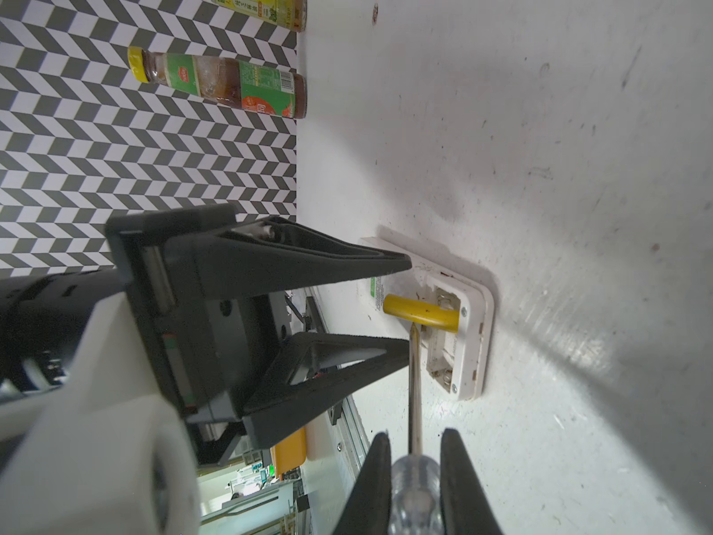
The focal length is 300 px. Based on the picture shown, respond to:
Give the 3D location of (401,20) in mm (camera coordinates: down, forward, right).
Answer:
(-143, 187, 29)

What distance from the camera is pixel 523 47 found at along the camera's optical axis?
10.2 cm

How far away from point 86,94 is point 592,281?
684 millimetres

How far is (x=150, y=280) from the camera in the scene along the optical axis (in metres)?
0.11

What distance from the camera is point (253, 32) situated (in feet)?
1.77

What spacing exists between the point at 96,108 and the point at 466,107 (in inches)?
24.17

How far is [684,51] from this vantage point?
59 mm

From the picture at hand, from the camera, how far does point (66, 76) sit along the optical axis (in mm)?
509

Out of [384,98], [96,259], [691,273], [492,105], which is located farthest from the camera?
[96,259]

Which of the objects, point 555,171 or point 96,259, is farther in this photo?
point 96,259

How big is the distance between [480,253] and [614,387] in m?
0.07

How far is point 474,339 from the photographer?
4.79 inches

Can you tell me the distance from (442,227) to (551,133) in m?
0.07

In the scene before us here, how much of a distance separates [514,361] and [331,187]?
296mm

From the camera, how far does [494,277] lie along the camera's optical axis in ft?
0.39

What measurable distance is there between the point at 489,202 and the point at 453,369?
7.2 cm

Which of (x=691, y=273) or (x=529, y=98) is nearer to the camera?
(x=691, y=273)

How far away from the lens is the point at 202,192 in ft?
2.08

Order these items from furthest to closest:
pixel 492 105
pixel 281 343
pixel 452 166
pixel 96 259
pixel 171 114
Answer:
pixel 96 259 → pixel 171 114 → pixel 281 343 → pixel 452 166 → pixel 492 105

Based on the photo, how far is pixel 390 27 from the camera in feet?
0.66

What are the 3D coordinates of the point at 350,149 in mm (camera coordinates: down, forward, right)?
(-104, 289, -2)

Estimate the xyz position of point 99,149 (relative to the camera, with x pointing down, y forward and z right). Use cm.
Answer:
(-17.4, 55.9, -40.1)

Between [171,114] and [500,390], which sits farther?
[171,114]
